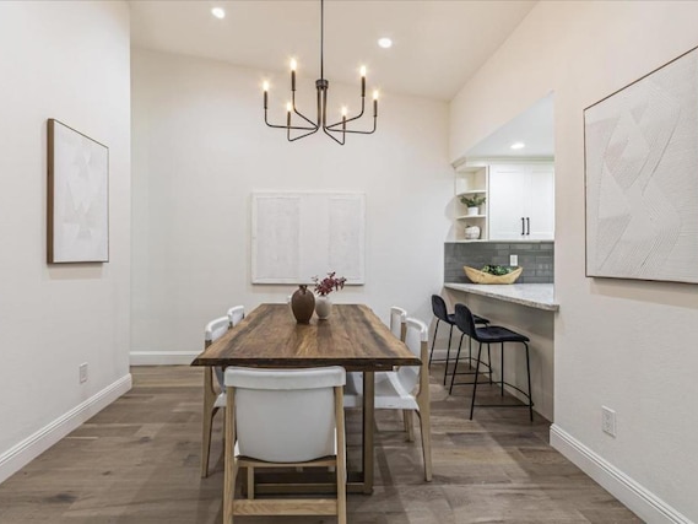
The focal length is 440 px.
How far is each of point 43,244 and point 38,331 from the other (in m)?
0.53

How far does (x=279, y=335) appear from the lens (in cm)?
231

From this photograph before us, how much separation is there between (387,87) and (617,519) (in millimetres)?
4253

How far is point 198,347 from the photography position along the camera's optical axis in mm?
4795

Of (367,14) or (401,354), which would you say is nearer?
(401,354)

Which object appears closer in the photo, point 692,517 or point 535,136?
point 692,517

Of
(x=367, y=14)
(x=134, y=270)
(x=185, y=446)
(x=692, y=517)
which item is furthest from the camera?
(x=134, y=270)

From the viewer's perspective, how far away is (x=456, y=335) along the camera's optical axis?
506cm

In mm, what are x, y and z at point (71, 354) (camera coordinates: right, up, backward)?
(-1929, -640, -2986)

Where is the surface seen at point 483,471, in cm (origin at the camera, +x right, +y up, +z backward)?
(75, -117, -246)

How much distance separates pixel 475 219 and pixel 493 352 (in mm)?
1488

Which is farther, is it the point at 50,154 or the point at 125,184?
the point at 125,184

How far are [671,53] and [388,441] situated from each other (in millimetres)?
2512

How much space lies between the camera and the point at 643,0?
6.65ft

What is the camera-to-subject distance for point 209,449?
239 centimetres

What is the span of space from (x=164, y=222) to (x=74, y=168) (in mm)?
1807

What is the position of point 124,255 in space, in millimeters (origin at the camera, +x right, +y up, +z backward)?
(-2006, 55, -3847)

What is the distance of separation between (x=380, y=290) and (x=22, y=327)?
338cm

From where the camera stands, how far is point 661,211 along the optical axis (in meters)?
1.90

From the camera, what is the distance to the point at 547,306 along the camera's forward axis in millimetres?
2795

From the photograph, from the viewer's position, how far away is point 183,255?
476 centimetres

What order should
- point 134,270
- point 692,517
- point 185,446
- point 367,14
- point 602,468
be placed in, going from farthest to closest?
point 134,270 → point 367,14 → point 185,446 → point 602,468 → point 692,517

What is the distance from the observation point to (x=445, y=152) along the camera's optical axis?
507cm
